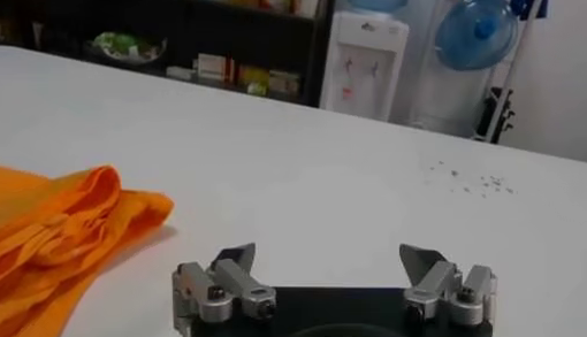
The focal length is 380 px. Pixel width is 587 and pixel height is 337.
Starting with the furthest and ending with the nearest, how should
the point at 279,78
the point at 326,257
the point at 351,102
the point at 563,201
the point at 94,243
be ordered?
the point at 279,78 > the point at 351,102 > the point at 563,201 > the point at 326,257 > the point at 94,243

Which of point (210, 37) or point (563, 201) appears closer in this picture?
point (563, 201)

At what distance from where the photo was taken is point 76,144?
448 mm

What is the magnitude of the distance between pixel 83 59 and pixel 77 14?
1.134 ft

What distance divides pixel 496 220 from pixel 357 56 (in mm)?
1188

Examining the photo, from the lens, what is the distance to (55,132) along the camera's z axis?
18.43 inches

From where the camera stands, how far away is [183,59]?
2019 millimetres

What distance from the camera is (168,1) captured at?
1.910 meters

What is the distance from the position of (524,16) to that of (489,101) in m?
0.434

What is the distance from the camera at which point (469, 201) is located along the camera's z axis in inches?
17.38

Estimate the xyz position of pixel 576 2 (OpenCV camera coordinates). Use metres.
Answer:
(1.205, -0.706, 1.551)

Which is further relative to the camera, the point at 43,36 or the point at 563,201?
the point at 43,36

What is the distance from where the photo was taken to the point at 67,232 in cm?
28.8

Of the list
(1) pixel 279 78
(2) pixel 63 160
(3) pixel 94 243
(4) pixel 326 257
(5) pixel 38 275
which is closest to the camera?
(5) pixel 38 275

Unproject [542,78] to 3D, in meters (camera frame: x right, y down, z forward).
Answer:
(1.156, -0.415, 1.700)

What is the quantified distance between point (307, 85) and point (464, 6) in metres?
0.693

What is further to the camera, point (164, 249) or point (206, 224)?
point (206, 224)

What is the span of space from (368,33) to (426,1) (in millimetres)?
429

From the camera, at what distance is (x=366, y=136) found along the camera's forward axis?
58.1cm

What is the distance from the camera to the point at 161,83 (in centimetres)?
68.5

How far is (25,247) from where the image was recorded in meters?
0.263

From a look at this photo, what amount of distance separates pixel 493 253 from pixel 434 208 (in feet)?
0.260

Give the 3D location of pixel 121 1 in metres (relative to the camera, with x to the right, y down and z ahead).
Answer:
(-0.876, -0.852, 1.969)
